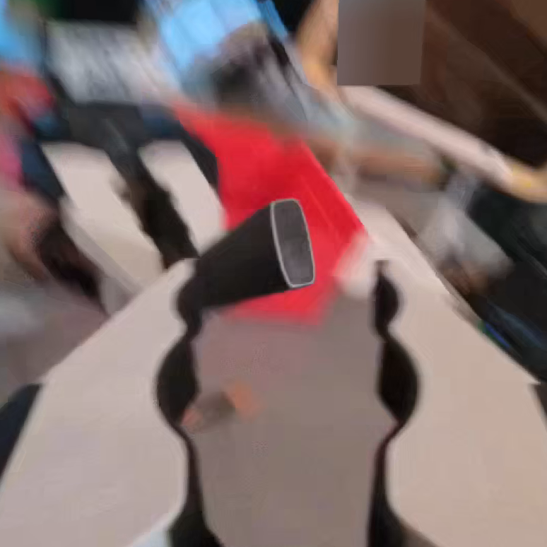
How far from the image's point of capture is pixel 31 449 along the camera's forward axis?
0.267ft

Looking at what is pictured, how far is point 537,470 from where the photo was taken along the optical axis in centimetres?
7.5

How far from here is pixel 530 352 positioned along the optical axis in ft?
1.699

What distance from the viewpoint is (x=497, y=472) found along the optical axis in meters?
0.075

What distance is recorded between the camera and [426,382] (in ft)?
0.302

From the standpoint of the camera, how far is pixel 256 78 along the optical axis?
100.1 centimetres
